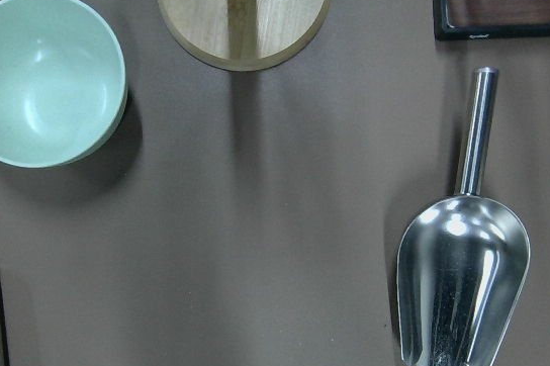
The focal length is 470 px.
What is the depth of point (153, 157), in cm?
39.8
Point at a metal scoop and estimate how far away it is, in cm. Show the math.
Pixel: (463, 255)
Endpoints: (428, 209), (528, 246)
Size in the image = √((528 - 428)² + (246 - 209)²) = 107 px
Real size ≈ 7.7 cm
Distance = focal length · real size / size in the image = 470 · 7.7 / 107 = 33.8 cm
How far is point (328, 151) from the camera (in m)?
0.394
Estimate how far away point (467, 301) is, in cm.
35.8
